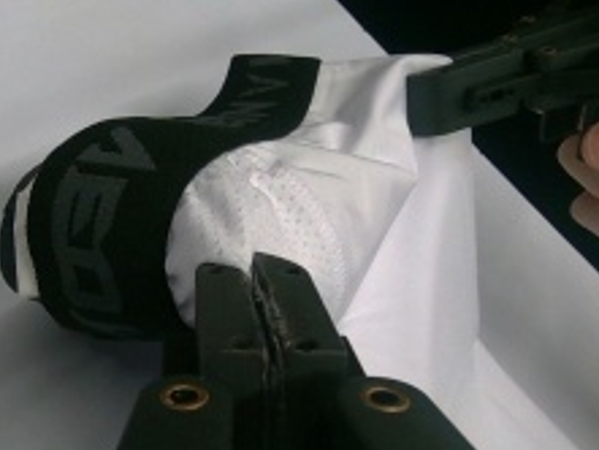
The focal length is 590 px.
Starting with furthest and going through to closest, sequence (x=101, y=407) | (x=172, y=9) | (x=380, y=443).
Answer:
(x=172, y=9)
(x=101, y=407)
(x=380, y=443)

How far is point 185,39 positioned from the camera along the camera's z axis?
31.1cm

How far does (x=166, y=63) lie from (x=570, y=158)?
0.190 metres

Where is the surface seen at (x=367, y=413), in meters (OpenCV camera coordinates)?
(0.008, 0.022, 0.070)

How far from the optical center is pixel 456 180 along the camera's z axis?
236mm

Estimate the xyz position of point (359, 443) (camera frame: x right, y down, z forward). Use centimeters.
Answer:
(0.6, 2.4, 6.6)

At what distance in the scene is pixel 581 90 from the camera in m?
0.229

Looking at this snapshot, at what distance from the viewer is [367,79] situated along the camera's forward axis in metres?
0.222

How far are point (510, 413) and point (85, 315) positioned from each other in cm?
23.2

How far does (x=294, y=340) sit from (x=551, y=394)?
292 mm

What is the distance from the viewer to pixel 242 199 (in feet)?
0.405

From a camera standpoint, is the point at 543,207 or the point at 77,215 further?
the point at 543,207

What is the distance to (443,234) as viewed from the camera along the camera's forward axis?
0.223m

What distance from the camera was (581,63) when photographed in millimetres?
227

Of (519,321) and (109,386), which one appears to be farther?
(519,321)

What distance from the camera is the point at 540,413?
1.040ft

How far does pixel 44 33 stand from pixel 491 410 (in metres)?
0.270

